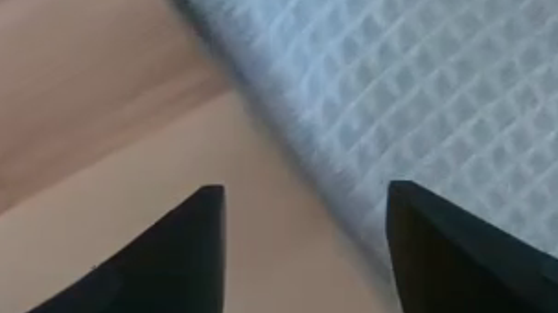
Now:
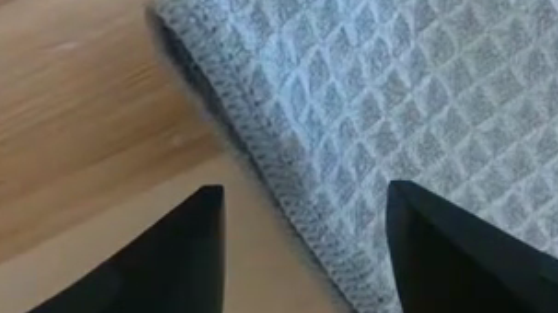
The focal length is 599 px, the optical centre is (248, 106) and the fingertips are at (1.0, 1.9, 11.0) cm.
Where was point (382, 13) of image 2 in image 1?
out of view
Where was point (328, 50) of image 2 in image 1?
out of view
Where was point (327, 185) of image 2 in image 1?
[316, 110]
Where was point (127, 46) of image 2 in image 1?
[148, 2]
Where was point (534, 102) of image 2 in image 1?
[495, 36]
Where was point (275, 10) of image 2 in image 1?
out of view
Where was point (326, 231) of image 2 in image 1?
[315, 148]
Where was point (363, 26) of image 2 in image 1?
out of view
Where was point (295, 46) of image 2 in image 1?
out of view
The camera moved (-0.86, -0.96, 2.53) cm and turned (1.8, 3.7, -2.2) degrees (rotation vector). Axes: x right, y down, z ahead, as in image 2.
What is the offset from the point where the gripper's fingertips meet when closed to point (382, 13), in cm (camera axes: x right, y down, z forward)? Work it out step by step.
In image 1: out of view, so can't triangulate
Depth by eye ~ 11.8 cm
Right of the camera = (x - centre x) * depth / focal length = (382 - 248) * 11.8 / 599 = 2.6 cm
Down from the camera = (y - centre y) * depth / focal length = (13 - 106) * 11.8 / 599 = -1.8 cm
From the fingertips = (right, down, depth) - fingertips = (2.6, -1.8, 11.8) - (1.0, 1.9, 11.0) = (1.6, -3.7, 0.8) cm
Between the fingers? no
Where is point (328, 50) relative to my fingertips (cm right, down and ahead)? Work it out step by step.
In image 1: out of view, so can't triangulate
Depth by eye ~ 11.4 cm
Right of the camera = (x - centre x) * depth / focal length = (328 - 248) * 11.4 / 599 = 1.5 cm
Down from the camera = (y - centre y) * depth / focal length = (50 - 106) * 11.4 / 599 = -1.1 cm
From the fingertips = (right, down, depth) - fingertips = (1.5, -1.1, 11.4) - (1.0, 1.9, 11.0) = (0.5, -3.0, 0.4) cm
Between the fingers? no
